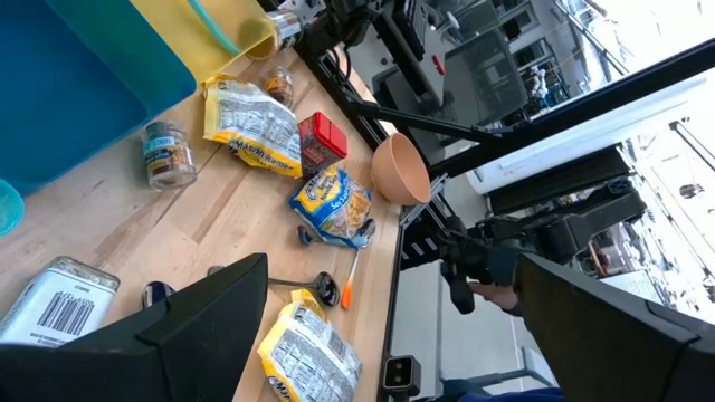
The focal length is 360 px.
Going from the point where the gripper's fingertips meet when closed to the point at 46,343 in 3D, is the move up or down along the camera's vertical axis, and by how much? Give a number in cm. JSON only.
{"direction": "down", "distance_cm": 6.1}

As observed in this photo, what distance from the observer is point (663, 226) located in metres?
3.69

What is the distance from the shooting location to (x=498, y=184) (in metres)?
3.96

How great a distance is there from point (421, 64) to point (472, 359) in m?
2.23

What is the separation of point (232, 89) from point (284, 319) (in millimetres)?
272

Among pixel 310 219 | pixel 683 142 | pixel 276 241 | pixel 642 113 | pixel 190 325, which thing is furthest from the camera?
pixel 683 142

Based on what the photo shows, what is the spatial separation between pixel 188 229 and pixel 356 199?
0.853 feet

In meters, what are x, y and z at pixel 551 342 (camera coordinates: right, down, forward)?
(0.047, 0.034, 0.089)

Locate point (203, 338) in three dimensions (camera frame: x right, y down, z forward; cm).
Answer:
(-3.1, 2.7, 7.1)

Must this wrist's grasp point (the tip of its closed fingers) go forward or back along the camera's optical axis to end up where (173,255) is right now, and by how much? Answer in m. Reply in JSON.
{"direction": "forward", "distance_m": 0.223}

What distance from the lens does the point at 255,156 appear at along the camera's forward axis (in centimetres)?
43.8

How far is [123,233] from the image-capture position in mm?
304

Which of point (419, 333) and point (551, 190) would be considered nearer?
point (419, 333)

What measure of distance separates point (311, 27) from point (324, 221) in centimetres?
37.7

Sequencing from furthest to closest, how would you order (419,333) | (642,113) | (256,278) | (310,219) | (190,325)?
(642,113) > (419,333) > (310,219) > (256,278) > (190,325)

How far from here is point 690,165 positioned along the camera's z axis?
3.56 metres

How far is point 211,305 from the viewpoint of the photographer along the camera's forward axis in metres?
0.07

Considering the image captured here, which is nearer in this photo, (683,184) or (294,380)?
(294,380)

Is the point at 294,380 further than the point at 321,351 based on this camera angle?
No

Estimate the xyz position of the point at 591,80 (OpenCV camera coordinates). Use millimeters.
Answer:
(2640, -1413, 4093)

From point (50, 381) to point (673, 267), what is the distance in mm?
4760

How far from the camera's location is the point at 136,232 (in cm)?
31.3

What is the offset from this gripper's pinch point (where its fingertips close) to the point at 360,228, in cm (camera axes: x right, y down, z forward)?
(-1.0, 1.8, 45.1)

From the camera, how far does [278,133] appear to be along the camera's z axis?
1.468 ft

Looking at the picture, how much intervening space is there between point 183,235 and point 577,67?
16.262 ft

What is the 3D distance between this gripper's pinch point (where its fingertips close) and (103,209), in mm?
293

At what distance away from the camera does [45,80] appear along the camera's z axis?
11.66 inches
